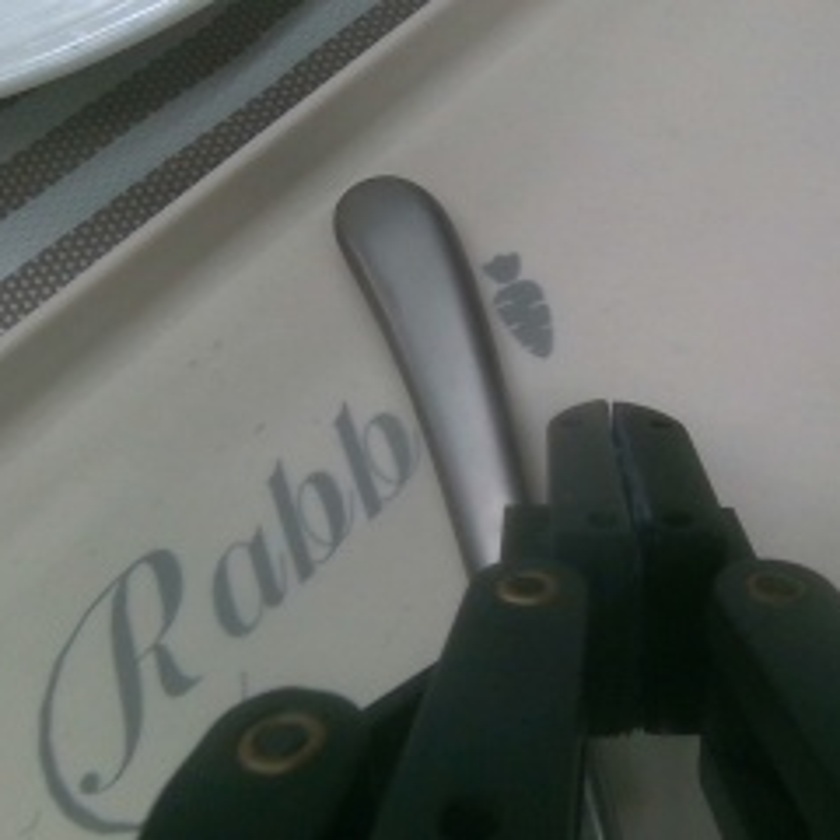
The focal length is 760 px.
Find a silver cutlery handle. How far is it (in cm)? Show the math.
Pixel: (432, 334)
Edge pixels: (407, 381), (492, 347)
Span in the image = √((492 - 407)² + (381 - 347)²) = 92 px
Physical span ≈ 1.4 cm
Distance = focal length × physical span / span in the image = 760 × 1.4 / 92 = 11.6 cm
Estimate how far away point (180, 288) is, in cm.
12.5
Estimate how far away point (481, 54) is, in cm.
14.1
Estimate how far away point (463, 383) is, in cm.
11.8
